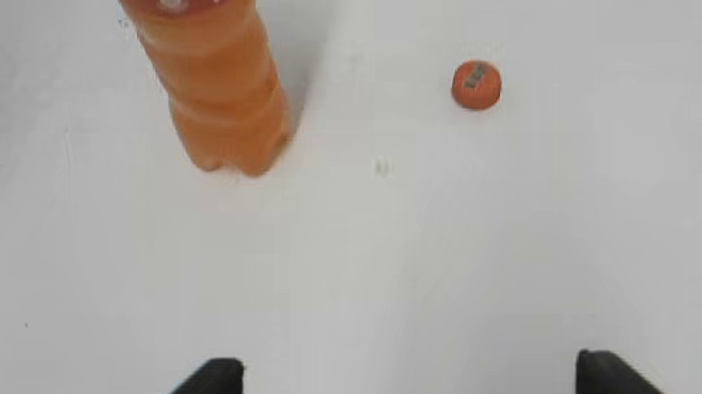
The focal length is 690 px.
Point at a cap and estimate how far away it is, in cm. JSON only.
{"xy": [475, 85], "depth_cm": 40.2}
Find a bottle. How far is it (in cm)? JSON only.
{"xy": [218, 79], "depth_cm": 31.4}
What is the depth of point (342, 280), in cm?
36.5
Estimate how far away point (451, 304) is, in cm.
36.0
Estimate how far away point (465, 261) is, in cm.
37.2
